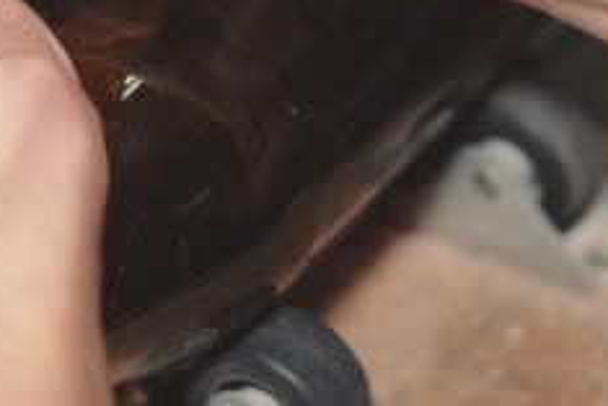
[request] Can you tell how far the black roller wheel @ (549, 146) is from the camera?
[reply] 80.0 centimetres.
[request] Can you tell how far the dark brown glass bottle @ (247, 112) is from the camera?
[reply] 71.3 centimetres.
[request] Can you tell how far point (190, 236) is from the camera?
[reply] 70.0 centimetres.
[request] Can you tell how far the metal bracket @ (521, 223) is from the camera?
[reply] 79.4 centimetres.
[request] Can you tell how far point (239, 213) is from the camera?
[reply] 71.1 centimetres.
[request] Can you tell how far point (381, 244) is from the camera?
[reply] 80.6 centimetres.
